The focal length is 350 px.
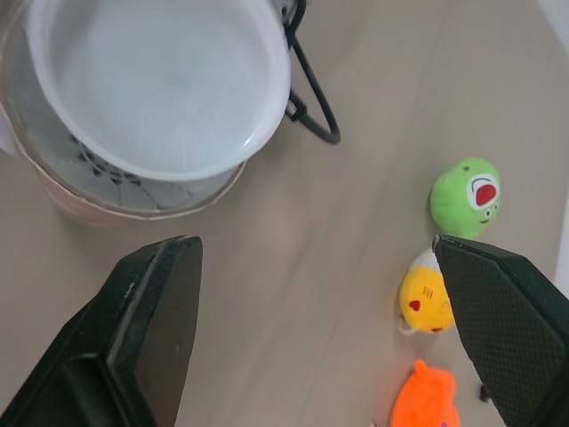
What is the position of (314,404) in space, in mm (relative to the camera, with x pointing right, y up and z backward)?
(26, -167, -302)

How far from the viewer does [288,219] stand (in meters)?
0.301

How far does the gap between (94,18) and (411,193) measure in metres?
0.350

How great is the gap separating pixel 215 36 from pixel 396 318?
0.330 metres

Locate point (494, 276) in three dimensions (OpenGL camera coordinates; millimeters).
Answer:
(44, -13, -73)

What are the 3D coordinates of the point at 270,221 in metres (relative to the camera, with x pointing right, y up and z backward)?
(-0.012, -0.006, -0.292)

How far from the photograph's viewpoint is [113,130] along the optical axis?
9.3cm

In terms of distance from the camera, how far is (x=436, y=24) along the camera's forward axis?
16.85 inches

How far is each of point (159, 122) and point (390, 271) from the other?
309mm

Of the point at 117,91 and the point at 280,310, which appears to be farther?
the point at 280,310

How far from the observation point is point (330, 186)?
0.326 metres

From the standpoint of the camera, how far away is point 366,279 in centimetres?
34.1

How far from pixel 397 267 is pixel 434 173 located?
124mm

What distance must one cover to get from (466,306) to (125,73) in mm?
109

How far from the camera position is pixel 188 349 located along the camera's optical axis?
3.28 inches

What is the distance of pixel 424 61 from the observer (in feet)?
1.348

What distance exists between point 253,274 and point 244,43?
8.00 inches

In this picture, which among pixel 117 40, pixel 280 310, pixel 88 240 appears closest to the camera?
pixel 117 40

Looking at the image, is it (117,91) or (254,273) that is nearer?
(117,91)

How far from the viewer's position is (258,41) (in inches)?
4.10

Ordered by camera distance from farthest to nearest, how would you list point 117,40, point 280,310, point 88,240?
point 280,310 → point 88,240 → point 117,40

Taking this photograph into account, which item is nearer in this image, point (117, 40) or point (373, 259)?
point (117, 40)

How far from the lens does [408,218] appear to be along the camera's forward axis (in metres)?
0.378
